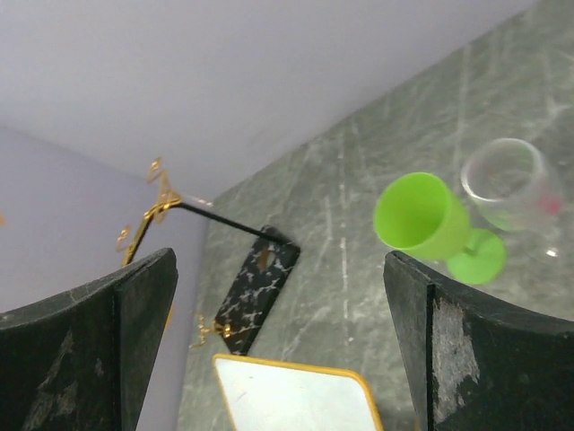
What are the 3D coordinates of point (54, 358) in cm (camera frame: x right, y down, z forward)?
(-4.7, 2.9, 6.9)

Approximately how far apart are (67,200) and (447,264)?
2.733 ft

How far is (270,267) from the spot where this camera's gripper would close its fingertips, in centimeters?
58.7

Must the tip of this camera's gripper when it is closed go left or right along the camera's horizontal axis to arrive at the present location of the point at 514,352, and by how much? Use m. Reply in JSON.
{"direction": "right", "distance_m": 0.045}

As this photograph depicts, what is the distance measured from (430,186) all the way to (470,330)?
307 mm

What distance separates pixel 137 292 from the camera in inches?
4.22

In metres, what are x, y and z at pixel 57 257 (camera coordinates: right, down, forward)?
(-0.529, 0.099, 0.783)

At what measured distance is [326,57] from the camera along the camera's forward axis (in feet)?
2.027

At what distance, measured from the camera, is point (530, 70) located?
486mm

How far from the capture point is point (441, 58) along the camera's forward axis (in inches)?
24.06

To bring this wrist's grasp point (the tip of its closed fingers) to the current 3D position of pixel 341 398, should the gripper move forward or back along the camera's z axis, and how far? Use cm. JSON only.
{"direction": "forward", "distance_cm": 23.3}

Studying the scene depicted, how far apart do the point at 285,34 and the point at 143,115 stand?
37.5 cm

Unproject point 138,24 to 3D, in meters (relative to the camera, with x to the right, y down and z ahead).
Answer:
(-0.253, -0.306, 0.568)

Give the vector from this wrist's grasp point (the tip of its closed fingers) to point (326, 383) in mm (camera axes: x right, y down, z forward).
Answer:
(39, 175, 245)

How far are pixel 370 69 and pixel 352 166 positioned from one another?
0.585 feet

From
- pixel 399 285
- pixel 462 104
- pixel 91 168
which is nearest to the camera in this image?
pixel 399 285

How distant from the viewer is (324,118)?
75.9 centimetres

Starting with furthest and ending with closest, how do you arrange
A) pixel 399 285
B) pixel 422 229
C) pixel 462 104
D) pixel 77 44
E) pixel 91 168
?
pixel 91 168 > pixel 77 44 > pixel 462 104 > pixel 422 229 > pixel 399 285

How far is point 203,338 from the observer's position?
851 mm

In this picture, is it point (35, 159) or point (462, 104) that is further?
point (35, 159)

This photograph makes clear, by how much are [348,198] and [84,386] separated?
60.3 cm

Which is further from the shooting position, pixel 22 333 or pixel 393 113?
pixel 393 113

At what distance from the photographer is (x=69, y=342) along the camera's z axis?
74mm

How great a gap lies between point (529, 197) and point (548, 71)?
30.3cm

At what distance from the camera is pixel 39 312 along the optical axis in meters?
0.076

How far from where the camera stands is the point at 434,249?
34.3cm

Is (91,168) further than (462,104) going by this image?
Yes
